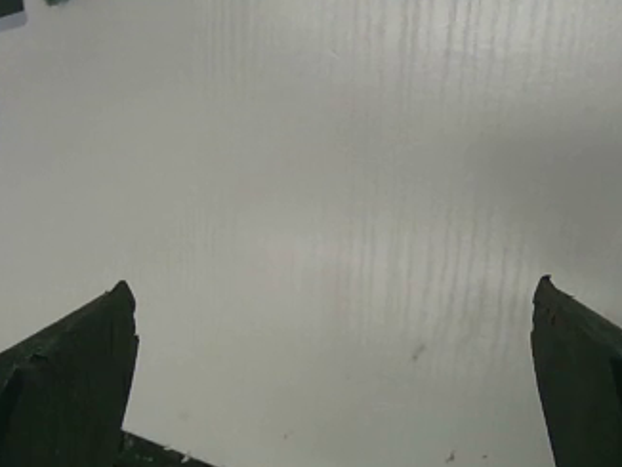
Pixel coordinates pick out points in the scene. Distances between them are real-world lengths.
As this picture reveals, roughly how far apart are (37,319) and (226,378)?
0.109 metres

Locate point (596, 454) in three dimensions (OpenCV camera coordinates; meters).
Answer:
(0.041, 0.032, 0.107)

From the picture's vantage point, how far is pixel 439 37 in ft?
0.750

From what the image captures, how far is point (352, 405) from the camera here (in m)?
0.266

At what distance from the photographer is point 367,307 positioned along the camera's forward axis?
25.7 cm

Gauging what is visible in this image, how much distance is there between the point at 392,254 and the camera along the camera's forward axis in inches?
9.79

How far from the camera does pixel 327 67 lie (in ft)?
0.826

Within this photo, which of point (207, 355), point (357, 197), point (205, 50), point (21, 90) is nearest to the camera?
point (357, 197)

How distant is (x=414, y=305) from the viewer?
0.247m

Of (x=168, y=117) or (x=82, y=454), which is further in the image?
(x=168, y=117)

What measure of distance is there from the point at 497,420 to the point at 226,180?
5.06 inches

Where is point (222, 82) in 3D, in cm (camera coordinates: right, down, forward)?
(-3.2, -5.5, 27.6)

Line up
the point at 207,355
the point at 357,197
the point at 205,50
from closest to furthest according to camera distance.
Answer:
the point at 357,197 → the point at 205,50 → the point at 207,355

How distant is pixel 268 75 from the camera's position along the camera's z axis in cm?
26.5

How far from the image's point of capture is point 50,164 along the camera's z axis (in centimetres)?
33.3

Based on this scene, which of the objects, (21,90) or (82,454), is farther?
(21,90)

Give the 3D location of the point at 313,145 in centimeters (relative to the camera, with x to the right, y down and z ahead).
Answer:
(0.1, -3.0, 25.9)

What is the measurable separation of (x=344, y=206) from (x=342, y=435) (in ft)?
0.271

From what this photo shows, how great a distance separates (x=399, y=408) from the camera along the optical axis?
0.255 metres

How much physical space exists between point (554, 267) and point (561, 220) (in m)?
0.015

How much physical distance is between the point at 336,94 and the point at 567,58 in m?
0.078

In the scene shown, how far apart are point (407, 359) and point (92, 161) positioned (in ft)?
0.518

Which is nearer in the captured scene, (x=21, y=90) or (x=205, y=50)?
(x=205, y=50)
